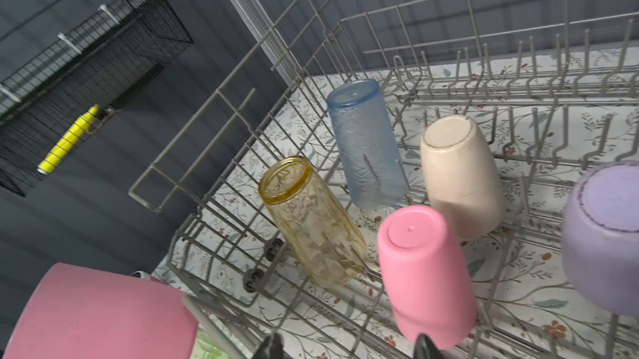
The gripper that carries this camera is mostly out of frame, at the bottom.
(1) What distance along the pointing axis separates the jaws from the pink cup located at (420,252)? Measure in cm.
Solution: Approx. 12.4 cm.
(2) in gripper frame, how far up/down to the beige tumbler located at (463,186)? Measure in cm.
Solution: It's 5.6 cm down in the gripper's frame.
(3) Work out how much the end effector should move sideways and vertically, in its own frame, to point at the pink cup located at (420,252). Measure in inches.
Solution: The gripper should go 2.3 in to the right and 2.8 in down.
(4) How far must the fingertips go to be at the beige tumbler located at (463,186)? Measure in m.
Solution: Estimated at 0.231 m.
